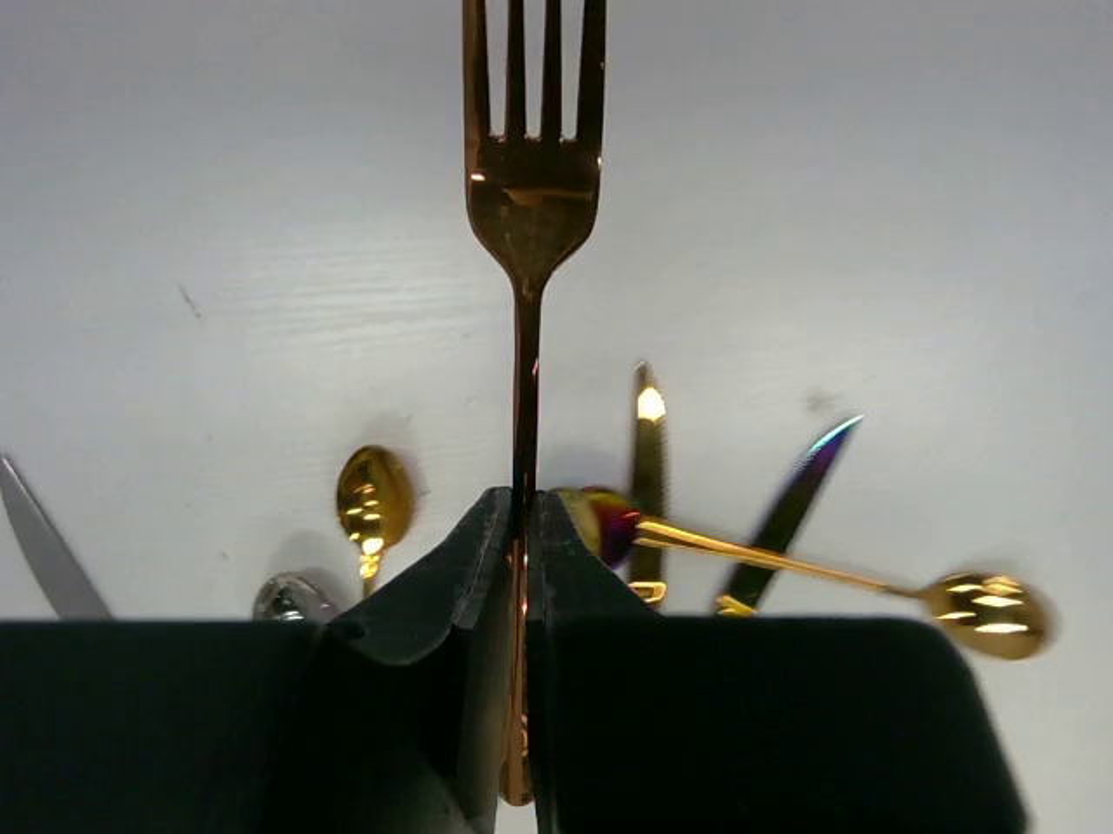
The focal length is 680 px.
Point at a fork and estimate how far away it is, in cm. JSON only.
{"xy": [531, 186], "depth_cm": 12.3}
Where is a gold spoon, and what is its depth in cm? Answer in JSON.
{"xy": [373, 485], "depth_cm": 29.1}
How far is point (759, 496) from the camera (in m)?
0.326
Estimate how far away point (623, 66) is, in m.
0.308
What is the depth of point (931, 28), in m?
0.317
